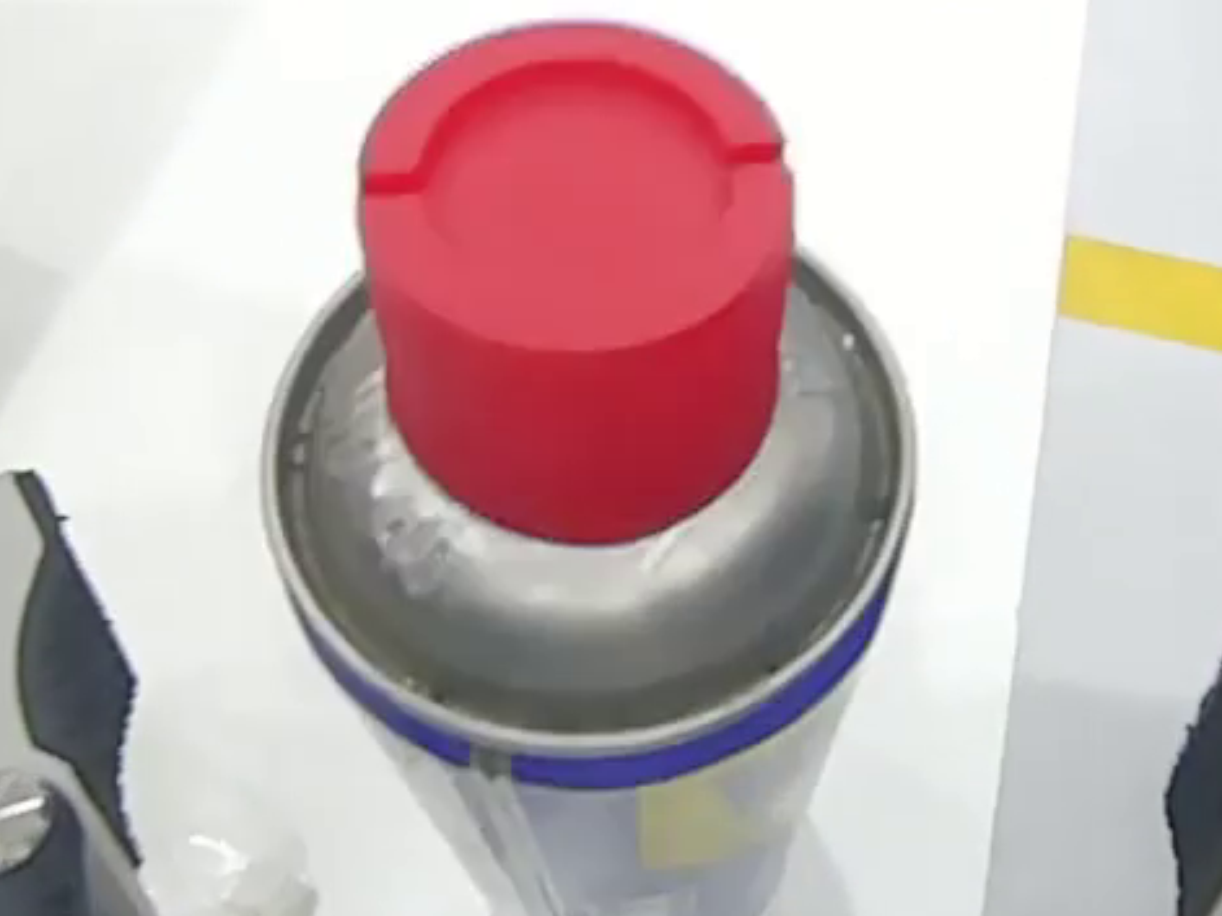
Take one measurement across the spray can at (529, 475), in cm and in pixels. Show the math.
Real size ≈ 6.0 cm
Endpoints: (282, 387), (886, 602)
Apparent size = √((886 - 282)² + (602 - 387)²) = 641 px
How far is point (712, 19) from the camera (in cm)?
37.8
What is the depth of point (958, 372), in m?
0.311
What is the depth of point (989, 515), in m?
0.291
